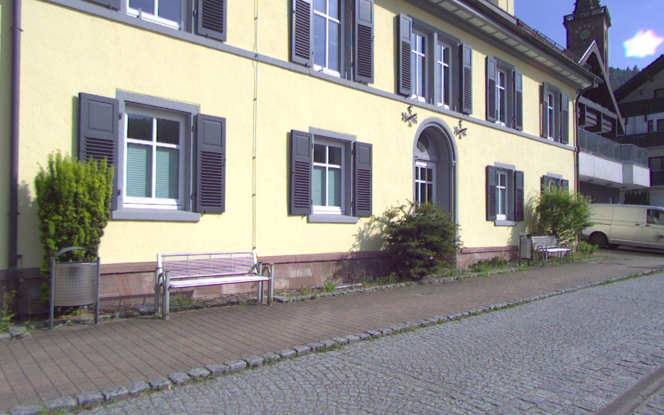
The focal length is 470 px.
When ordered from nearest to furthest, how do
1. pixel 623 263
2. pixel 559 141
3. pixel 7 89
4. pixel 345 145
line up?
pixel 7 89 → pixel 345 145 → pixel 623 263 → pixel 559 141

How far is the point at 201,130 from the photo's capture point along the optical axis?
25.3ft

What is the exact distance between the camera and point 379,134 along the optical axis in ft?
35.4

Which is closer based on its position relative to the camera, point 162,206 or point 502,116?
point 162,206

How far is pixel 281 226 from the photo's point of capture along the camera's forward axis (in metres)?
8.83

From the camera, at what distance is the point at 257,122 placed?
8491 mm

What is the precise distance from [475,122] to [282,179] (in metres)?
7.14

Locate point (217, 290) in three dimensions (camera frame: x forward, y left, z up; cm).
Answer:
(782, 192, -133)

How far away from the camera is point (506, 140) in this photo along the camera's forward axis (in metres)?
14.8

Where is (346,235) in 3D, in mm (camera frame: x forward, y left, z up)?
(9960, -303, -574)

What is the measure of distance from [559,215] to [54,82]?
48.5 ft

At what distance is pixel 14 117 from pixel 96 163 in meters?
1.19

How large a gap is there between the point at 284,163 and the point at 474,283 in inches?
180

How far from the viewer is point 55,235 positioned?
18.8 feet

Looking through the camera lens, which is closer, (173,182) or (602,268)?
(173,182)

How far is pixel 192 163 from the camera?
764 cm

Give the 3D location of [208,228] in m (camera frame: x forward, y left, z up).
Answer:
(7.80, 2.06, -0.34)

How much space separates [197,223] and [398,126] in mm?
5576

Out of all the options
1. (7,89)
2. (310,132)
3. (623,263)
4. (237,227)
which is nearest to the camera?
(7,89)

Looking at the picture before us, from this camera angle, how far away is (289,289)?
29.0ft

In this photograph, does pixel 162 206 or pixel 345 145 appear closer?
pixel 162 206

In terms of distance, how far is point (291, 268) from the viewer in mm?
8896

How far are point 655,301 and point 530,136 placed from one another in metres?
8.55
